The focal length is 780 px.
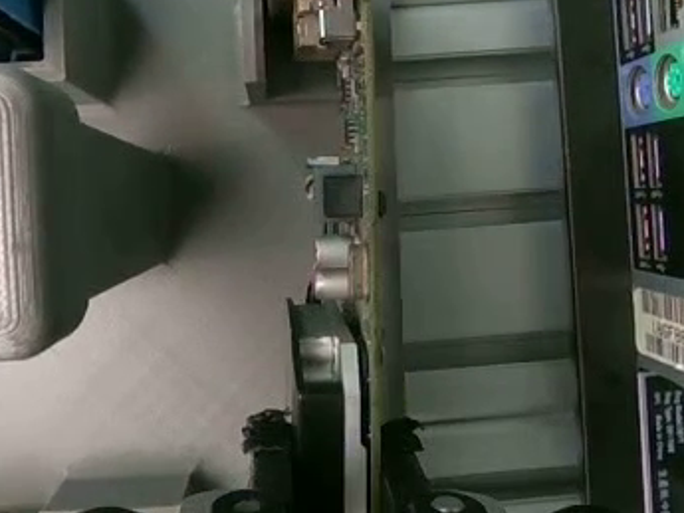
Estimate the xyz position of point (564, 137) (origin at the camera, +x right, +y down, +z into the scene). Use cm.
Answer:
(5.8, -3.1, 20.7)

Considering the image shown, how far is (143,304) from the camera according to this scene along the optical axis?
214 millimetres

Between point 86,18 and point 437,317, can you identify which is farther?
point 437,317

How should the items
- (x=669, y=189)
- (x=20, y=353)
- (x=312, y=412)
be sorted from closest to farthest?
(x=20, y=353) < (x=312, y=412) < (x=669, y=189)

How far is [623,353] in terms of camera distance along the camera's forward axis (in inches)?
8.27

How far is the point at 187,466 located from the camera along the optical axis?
218 millimetres

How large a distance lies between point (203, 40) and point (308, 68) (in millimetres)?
32

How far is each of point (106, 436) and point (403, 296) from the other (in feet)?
0.300

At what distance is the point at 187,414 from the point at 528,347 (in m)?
0.098

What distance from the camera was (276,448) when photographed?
0.136m

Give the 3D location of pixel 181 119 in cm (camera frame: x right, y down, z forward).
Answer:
(-4.4, -3.8, 21.1)

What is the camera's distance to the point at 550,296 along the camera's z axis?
224mm

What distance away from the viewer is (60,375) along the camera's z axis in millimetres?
213

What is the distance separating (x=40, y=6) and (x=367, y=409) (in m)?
0.114

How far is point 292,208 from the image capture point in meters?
0.215

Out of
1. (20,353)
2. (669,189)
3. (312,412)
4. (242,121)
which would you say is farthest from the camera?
(242,121)

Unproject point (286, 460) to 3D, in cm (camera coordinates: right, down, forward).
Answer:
(-0.9, 3.4, 13.1)

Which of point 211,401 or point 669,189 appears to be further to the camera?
point 211,401

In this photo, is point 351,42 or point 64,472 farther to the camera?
point 64,472

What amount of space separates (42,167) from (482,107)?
0.164m

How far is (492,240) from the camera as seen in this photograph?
0.732 ft

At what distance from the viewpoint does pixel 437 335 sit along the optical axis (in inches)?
8.85
